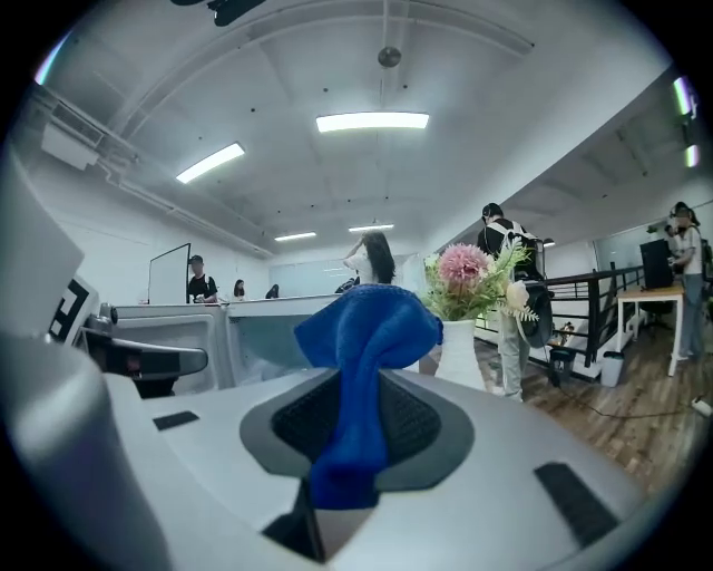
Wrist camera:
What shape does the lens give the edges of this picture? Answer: The fisheye lens gives the picture a rounded outline with dark corners.
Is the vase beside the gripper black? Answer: No, the vase is white.
I'd like to know the distance between the cloth near (x=362, y=358) and the point at (x=281, y=138). Reply in plain English. Answer: Between the cloth near (x=362, y=358) and the point at (x=281, y=138), the distance is 3.48 metres.
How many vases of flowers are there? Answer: Just one.
What's farther from the viewpoint: the cloth near (x=362, y=358) or the point at (x=281, y=247)? Reply in plain English. Answer: In this photo, of the cloth near (x=362, y=358) and the point at (x=281, y=247), the more distant one is the point at (x=281, y=247).
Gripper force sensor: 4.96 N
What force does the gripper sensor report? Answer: The gripper force sensor reports 4.96 N.
